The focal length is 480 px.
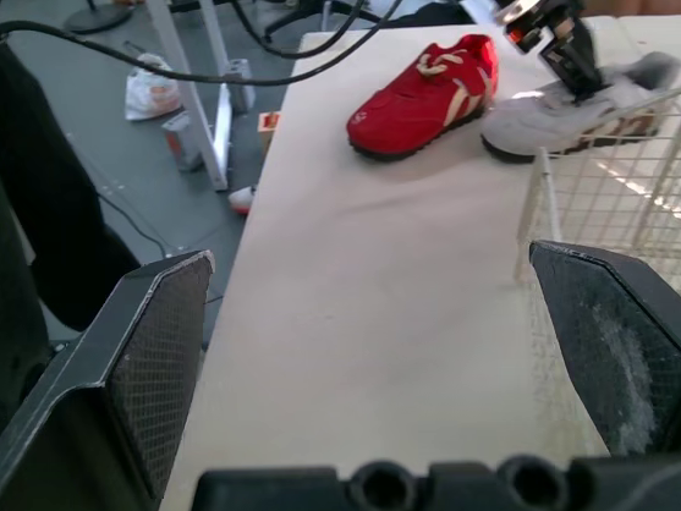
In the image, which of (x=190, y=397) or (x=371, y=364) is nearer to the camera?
(x=190, y=397)

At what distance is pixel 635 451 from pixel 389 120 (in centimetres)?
37.4

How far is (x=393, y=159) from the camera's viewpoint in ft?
1.41

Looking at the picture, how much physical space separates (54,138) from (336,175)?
538 millimetres

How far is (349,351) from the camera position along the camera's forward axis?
12.02 inches

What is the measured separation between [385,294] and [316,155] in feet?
0.57

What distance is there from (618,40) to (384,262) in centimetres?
42.0

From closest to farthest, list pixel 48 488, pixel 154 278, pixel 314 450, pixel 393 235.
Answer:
1. pixel 48 488
2. pixel 154 278
3. pixel 314 450
4. pixel 393 235

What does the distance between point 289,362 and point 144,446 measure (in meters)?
0.24

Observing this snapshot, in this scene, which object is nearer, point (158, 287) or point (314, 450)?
point (158, 287)

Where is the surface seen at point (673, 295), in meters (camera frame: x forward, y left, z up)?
(0.069, -0.049, -0.006)

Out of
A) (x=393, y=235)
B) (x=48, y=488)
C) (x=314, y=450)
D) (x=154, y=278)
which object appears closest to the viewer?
(x=48, y=488)

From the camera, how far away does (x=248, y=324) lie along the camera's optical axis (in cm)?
32.7

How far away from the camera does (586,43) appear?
0.37m

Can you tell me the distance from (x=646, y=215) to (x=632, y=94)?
0.456 feet

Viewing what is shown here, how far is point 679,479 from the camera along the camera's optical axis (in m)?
0.04

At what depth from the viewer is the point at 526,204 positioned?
277mm

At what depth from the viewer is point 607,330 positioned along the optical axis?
74 mm

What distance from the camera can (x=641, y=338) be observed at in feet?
0.22

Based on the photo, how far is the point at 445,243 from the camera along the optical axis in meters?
0.36

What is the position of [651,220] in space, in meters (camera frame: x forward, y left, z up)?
(0.305, -0.201, 0.023)

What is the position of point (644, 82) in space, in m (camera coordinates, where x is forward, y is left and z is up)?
(0.377, -0.245, 0.139)
